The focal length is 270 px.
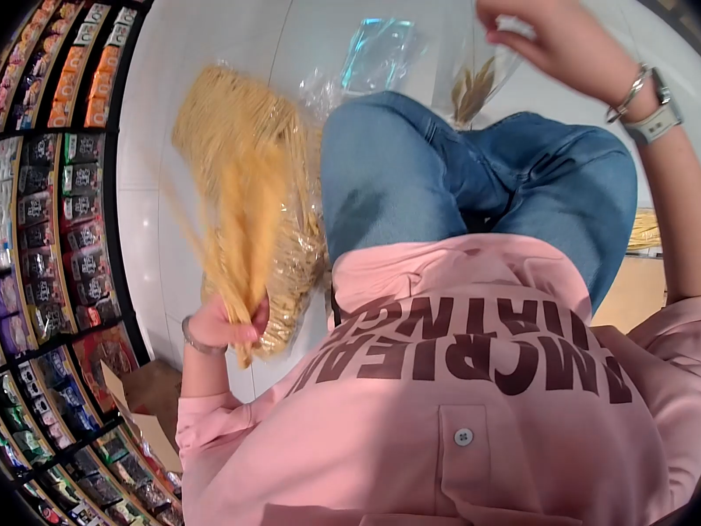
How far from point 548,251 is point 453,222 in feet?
0.499

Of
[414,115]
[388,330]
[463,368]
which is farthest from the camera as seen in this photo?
[414,115]

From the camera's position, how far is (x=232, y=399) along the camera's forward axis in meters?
0.317

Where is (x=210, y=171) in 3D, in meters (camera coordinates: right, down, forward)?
(-0.379, -0.245, 0.630)

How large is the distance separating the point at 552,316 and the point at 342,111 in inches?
15.55

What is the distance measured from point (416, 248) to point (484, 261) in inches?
3.74

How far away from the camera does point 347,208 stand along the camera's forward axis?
0.386 m

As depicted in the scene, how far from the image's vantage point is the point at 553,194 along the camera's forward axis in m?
0.304

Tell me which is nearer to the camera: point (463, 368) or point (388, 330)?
point (463, 368)

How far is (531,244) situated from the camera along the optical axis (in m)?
0.306

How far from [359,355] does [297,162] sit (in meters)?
0.502

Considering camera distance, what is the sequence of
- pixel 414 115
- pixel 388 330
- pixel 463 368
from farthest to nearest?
pixel 414 115, pixel 388 330, pixel 463 368

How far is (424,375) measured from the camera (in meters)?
0.156

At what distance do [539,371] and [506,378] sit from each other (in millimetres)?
23

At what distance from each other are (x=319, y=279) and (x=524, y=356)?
616mm

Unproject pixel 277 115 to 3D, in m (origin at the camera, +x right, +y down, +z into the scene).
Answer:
(-0.177, -0.354, 0.566)

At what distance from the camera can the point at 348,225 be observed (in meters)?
0.391

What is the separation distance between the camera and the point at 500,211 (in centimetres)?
48.3

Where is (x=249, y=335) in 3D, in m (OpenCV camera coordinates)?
(-0.098, 0.070, 0.243)

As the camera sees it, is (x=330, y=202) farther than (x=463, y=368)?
Yes

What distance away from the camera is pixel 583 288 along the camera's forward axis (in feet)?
0.891

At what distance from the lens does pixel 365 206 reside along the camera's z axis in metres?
0.371
